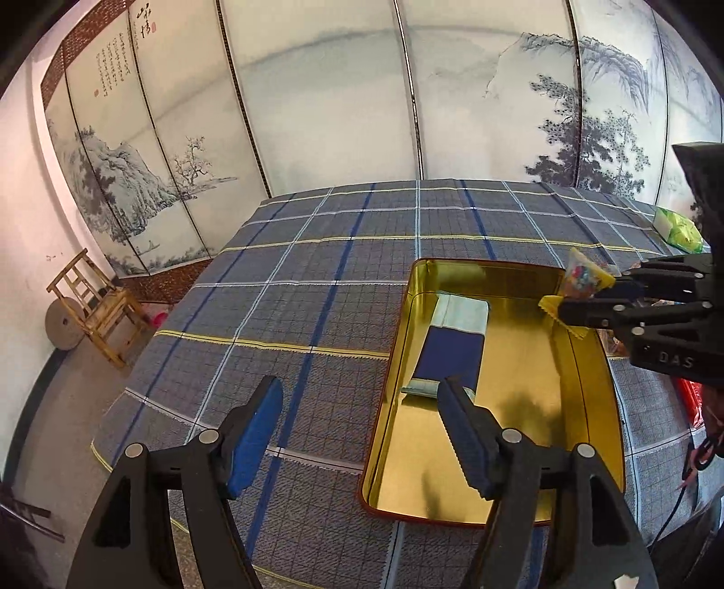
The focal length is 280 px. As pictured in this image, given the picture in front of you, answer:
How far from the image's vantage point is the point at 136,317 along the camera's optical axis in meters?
1.419

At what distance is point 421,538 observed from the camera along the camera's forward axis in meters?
0.139

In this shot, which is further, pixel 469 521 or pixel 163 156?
pixel 163 156

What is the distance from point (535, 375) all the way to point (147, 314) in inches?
79.59

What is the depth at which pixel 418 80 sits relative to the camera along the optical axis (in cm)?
53.3

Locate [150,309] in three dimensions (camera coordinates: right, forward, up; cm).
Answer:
(-140.5, 148.1, -0.6)

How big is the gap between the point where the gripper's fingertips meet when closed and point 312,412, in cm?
11.9

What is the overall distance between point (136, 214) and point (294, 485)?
1472mm

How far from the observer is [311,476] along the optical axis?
0.607ft

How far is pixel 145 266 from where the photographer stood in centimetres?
124.1

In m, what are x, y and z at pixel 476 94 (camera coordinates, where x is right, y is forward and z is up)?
(0.305, 0.524, 0.559)

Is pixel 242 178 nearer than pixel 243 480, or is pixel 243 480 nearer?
pixel 243 480

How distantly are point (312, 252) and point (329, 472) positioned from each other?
324 mm

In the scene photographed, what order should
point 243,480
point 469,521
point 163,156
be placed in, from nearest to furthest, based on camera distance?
point 243,480
point 469,521
point 163,156

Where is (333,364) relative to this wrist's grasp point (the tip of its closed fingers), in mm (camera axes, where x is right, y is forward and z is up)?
(-25, 132, -19)

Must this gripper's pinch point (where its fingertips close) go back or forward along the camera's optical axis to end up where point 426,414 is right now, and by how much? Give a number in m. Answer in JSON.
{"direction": "forward", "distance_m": 0.078}

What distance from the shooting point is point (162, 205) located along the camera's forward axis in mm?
975

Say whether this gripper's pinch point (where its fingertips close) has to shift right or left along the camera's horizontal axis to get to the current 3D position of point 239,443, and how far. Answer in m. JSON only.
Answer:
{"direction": "left", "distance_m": 0.036}

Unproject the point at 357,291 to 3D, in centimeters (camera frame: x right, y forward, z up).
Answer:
(-0.3, 33.7, 2.0)

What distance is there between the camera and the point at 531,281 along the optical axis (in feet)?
0.843

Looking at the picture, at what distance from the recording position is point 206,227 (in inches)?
41.07

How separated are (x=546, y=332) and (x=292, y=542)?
0.976 feet

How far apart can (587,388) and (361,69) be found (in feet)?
2.641

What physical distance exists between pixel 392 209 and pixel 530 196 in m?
0.306

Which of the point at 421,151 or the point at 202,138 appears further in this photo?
the point at 202,138

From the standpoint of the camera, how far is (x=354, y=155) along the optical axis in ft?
2.369

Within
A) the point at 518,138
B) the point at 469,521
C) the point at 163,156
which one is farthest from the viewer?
the point at 163,156
